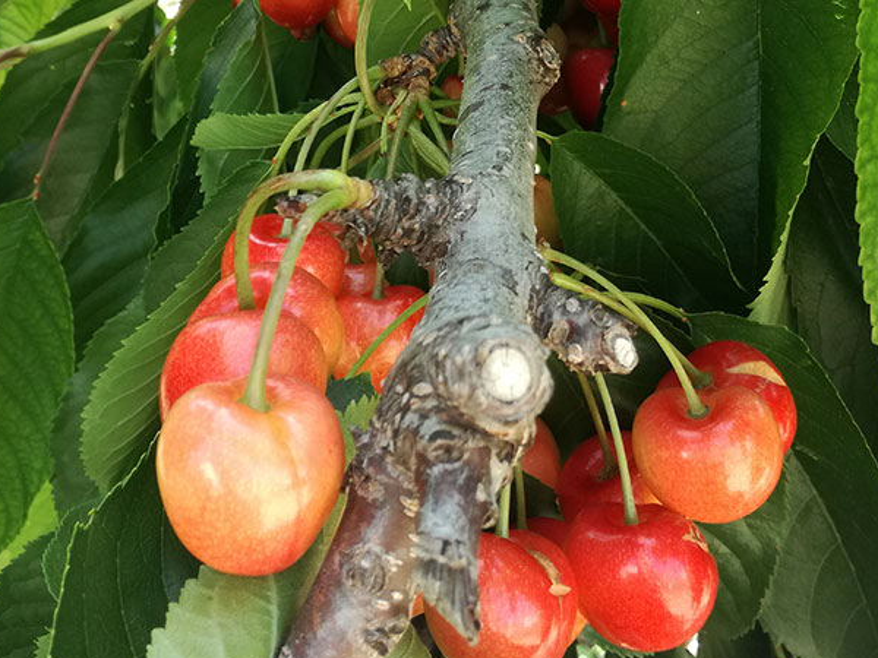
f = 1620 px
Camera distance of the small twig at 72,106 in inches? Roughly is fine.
12 inches
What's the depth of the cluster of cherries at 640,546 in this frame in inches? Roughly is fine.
8 inches
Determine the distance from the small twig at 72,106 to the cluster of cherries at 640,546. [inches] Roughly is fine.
6 inches
